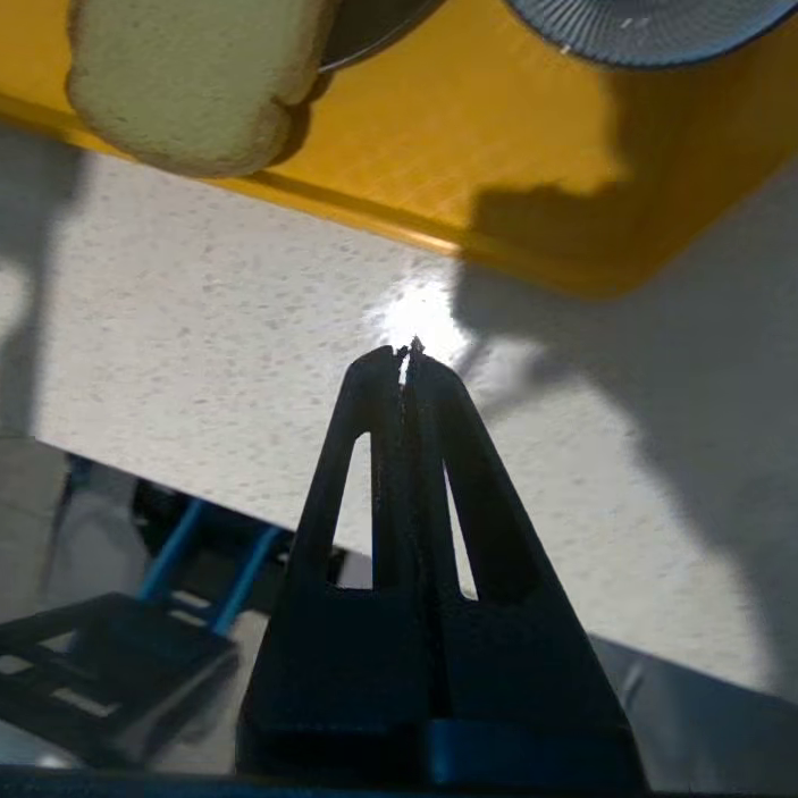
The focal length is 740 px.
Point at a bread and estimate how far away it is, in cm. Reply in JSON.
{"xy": [192, 72], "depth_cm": 27.7}
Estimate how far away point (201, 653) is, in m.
0.76
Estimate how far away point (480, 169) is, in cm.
29.5
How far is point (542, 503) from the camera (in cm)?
32.3
